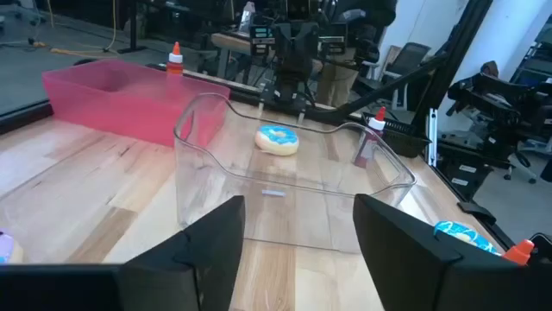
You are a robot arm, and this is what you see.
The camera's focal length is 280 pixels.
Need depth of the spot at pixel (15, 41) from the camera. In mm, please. 3418 mm
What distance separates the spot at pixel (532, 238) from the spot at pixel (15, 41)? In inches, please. 194.6 in
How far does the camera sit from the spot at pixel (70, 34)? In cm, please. 415.2 cm
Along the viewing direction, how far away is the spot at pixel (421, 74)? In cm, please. 68.0 cm
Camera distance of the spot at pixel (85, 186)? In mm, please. 321 mm
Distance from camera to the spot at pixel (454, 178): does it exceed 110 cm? Nope
